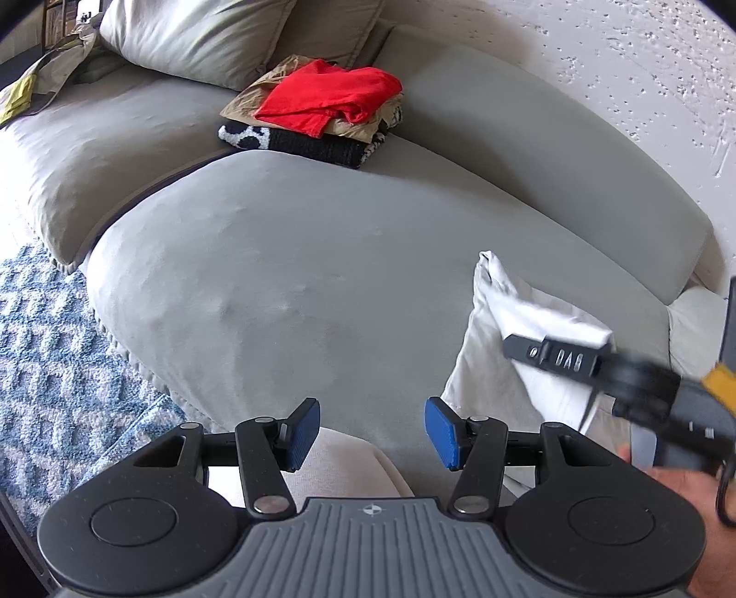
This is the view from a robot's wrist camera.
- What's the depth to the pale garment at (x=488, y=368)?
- approx. 28.8 cm
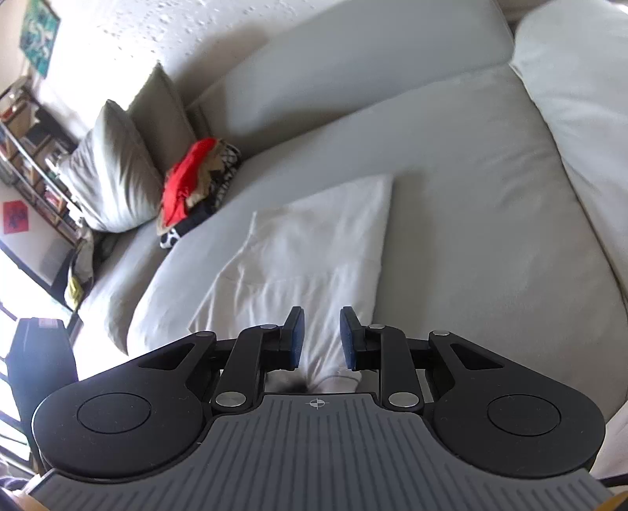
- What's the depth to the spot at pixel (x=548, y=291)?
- approx. 14.6 cm
